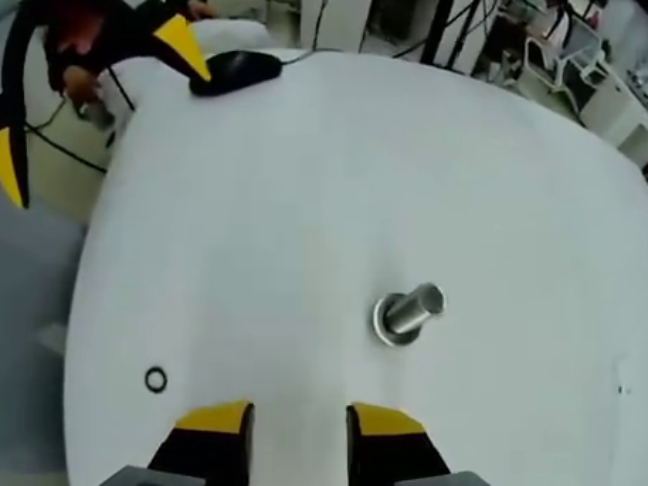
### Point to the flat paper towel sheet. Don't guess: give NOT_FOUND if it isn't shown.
NOT_FOUND

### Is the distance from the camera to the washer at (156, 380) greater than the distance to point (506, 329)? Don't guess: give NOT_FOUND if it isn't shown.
No.

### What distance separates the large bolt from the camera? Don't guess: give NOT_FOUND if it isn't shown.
0.159 m.

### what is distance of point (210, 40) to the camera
0.742 m.

